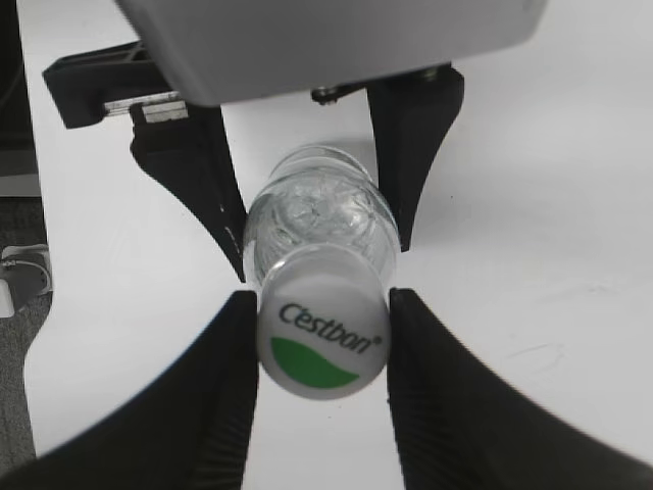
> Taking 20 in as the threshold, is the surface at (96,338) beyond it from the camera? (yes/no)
No
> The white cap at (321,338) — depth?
Approximately 4.3 in
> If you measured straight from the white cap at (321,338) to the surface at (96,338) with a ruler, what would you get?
Approximately 9.0 in
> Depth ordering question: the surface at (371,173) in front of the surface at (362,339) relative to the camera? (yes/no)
No
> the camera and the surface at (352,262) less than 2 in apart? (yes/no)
No
